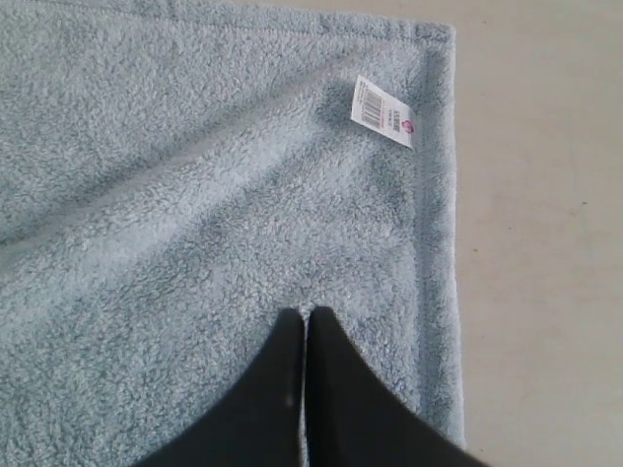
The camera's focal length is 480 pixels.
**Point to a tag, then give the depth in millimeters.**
column 382, row 113, 266 mm

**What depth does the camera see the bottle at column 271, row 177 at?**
There isn't a bottle in this view.

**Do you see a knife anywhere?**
no

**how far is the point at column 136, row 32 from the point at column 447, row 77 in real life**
about 178 mm

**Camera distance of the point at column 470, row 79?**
about 297 mm

